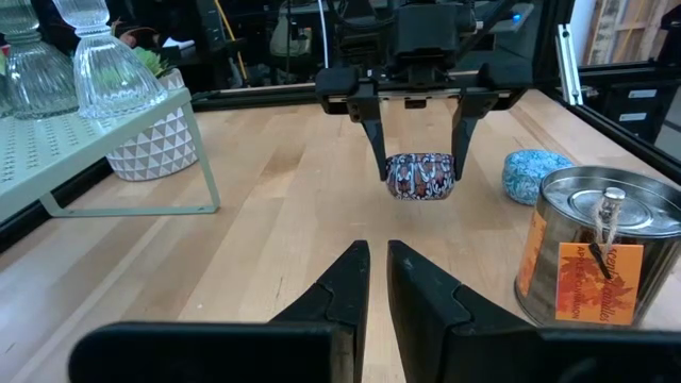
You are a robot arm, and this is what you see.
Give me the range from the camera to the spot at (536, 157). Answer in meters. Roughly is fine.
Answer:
About 0.36m
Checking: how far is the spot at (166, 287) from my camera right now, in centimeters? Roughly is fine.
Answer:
About 30cm
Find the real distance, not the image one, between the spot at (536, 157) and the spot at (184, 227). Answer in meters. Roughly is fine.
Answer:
About 0.39m
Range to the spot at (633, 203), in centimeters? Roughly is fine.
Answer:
About 21cm
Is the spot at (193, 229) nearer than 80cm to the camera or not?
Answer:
Yes
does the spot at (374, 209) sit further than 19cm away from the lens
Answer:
Yes
